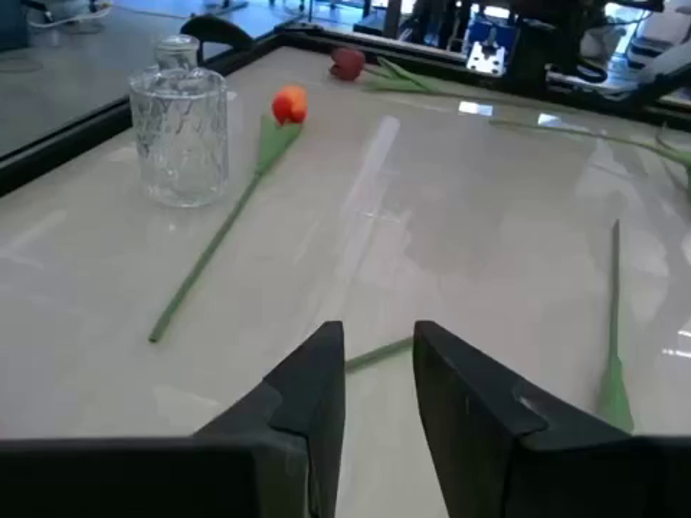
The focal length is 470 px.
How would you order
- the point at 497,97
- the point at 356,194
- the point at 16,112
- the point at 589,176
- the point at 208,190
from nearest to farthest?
the point at 208,190 → the point at 356,194 → the point at 589,176 → the point at 497,97 → the point at 16,112

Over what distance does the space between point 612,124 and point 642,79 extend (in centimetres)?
8.9

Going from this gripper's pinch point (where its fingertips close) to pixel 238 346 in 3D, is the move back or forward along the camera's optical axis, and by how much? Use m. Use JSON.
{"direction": "forward", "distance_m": 0.141}

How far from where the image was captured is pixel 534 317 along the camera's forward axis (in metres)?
0.305

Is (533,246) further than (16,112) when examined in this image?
No

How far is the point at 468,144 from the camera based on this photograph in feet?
1.690

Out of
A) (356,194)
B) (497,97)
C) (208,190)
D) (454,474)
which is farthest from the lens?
(497,97)

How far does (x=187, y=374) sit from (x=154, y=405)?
0.022 metres

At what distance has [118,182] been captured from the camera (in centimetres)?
36.4

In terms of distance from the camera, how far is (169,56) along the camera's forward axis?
296mm

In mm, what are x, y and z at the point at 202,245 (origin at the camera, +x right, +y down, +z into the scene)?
(-98, -9, 316)

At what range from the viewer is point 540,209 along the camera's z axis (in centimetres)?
42.1

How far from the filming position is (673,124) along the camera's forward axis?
643 mm

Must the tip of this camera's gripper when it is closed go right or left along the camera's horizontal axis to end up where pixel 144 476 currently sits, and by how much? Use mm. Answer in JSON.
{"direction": "left", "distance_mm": 23}

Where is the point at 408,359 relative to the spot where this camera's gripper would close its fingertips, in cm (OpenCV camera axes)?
(2.7, 3.6, 15.3)

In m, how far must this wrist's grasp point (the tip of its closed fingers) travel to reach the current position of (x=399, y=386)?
0.145

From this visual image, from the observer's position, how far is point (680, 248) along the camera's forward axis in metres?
0.401

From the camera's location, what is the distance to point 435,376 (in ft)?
0.290

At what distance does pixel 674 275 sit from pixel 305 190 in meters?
0.299

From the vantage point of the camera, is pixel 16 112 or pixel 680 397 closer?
pixel 680 397

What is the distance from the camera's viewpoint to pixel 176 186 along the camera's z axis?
0.333 metres

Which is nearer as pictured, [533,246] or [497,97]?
[533,246]

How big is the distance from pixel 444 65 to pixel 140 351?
2.018 feet

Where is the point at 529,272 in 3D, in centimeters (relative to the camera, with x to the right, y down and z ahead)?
(13.4, 1.0, 34.3)

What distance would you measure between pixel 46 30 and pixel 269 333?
159.87 inches

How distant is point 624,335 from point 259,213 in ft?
0.868

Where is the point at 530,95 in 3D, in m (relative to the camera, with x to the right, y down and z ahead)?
(0.261, -0.231, 0.663)
